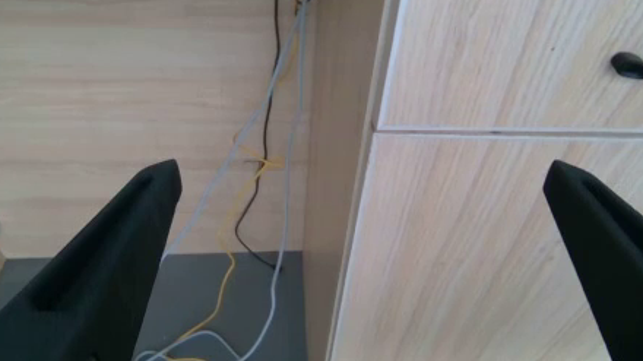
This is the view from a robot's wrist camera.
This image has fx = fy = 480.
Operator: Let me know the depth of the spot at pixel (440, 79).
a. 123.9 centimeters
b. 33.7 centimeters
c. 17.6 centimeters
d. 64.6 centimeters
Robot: b. 33.7 centimeters
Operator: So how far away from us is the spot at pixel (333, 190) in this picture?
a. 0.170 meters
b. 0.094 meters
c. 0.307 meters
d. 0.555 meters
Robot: d. 0.555 meters
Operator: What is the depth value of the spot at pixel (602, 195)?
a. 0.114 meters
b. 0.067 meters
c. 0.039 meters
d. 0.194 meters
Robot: a. 0.114 meters
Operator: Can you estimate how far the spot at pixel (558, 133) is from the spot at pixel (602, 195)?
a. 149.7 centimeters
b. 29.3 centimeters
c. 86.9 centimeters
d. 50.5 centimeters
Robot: b. 29.3 centimeters
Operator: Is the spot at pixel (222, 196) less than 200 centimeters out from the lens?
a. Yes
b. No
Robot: a. Yes
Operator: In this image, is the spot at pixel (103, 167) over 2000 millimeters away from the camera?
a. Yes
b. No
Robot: b. No
